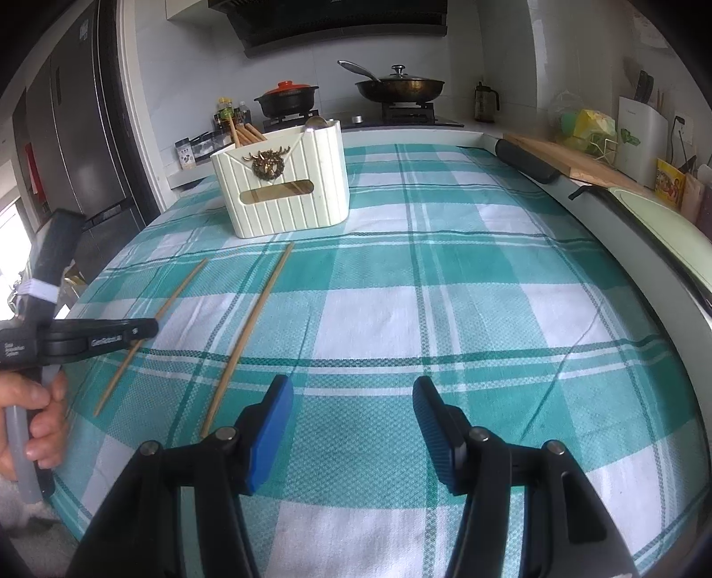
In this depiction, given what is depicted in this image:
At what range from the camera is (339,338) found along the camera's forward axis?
0.203 m

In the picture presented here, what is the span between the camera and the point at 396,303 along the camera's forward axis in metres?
0.222

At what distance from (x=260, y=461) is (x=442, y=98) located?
55.10 inches

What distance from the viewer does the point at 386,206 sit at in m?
0.362

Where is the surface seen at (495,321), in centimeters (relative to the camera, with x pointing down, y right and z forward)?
(1.1, 11.3, 19.3)

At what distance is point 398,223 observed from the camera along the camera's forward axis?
1.057 feet

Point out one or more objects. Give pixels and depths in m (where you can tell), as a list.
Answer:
- black pot (287, 100): 0.754 m
- holder (285, 187): 0.299 m
- cutting board (579, 165)
- loose chopstick (248, 327): 0.218 m
- held chopstick (178, 291): 0.279 m
- pan (401, 87): 0.657 m

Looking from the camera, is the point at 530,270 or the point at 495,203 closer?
the point at 530,270

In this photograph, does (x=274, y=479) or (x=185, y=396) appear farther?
(x=185, y=396)

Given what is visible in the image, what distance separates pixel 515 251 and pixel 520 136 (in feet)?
1.466

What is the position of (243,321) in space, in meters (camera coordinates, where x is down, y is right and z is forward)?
(0.012, -0.095, 0.228)

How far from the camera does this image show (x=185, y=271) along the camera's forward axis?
1.026 ft

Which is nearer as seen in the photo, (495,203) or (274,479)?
(274,479)

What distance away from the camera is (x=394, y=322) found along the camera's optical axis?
208 millimetres

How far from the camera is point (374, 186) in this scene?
1.404ft

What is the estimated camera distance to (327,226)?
33.7 centimetres

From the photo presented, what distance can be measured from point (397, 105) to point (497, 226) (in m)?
0.786
